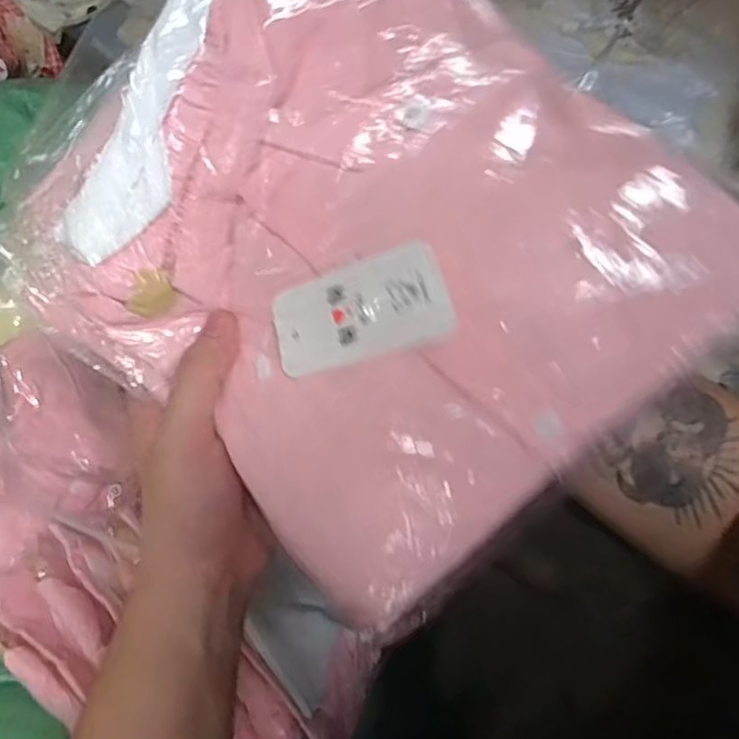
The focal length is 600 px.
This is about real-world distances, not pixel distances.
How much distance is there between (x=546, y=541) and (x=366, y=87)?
11.68 inches

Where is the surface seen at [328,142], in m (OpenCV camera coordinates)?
(-0.018, -0.097, 0.242)

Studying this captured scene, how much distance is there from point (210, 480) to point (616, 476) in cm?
22.4

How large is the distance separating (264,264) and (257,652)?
295 mm

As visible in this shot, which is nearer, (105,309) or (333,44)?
(333,44)

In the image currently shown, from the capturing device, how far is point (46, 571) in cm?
45.0

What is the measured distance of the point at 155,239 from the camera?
251mm

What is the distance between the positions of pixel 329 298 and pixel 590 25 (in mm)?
294

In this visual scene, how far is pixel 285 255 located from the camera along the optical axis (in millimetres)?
258

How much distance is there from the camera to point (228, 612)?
0.964 ft

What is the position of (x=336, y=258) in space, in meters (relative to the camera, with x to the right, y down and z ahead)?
(-0.015, -0.048, 0.251)

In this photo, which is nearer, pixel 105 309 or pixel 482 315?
pixel 482 315

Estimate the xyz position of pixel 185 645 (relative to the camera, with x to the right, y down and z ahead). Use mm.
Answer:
(-81, 117, 271)

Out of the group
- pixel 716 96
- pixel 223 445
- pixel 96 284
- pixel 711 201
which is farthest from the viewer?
pixel 716 96

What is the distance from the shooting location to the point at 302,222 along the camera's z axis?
25.3 centimetres

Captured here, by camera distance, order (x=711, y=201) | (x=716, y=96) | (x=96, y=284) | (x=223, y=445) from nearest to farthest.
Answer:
(x=711, y=201) < (x=96, y=284) < (x=223, y=445) < (x=716, y=96)

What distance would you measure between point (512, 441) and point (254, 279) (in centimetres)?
12.7

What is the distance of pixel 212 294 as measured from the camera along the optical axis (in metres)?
0.269

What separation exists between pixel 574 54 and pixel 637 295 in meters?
0.242

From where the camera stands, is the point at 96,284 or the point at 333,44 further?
the point at 96,284

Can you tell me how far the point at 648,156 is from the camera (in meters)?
0.221

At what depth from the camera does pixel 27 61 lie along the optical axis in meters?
0.796

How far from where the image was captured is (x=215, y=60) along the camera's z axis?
8.87 inches
